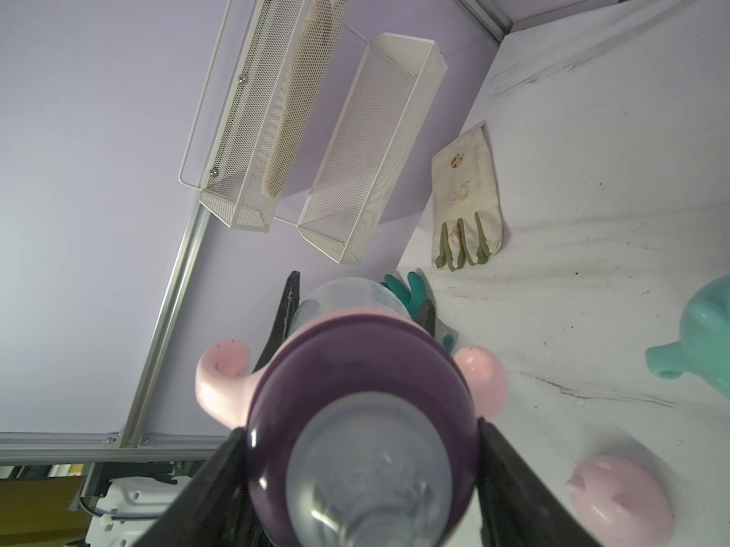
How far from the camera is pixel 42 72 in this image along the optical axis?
0.389 metres

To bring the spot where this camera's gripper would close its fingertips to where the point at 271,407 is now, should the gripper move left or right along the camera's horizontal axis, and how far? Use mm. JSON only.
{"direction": "left", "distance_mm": 21}

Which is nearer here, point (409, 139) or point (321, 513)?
point (321, 513)

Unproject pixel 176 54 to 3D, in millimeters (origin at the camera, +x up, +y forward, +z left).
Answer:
(295, 432, 272)

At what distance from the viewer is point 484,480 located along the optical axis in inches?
2.89

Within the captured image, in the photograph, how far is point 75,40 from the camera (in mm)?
389

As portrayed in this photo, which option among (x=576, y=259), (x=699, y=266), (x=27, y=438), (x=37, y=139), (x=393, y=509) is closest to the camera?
(x=393, y=509)

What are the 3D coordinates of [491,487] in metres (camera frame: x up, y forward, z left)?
(-0.044, 0.070, -0.028)

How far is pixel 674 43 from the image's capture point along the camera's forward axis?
34.4 cm

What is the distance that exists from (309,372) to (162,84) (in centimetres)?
54.2

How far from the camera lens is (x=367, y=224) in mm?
494

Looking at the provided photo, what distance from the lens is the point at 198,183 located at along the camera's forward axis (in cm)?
49.7

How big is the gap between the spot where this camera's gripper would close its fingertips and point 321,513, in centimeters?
3.2

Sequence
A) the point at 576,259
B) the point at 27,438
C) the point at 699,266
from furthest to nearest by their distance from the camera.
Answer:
the point at 27,438, the point at 576,259, the point at 699,266

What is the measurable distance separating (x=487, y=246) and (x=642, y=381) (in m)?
0.230

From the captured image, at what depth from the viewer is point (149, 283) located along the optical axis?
536 millimetres

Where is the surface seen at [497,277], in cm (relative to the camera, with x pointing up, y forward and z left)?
(-0.5, 46.0, -19.7)

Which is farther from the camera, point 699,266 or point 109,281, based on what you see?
point 109,281

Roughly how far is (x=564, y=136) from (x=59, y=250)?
767 millimetres

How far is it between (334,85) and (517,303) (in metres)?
0.432

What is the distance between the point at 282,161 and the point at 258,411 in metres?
0.390

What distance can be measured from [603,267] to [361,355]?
0.388m

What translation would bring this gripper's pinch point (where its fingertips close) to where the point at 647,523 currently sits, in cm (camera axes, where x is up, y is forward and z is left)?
(-13.8, 15.8, -22.7)

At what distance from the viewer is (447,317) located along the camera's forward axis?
0.521 m

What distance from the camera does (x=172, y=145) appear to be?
0.470 metres

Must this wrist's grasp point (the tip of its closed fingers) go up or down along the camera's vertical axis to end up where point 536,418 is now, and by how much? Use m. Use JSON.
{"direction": "down", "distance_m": 0.111}
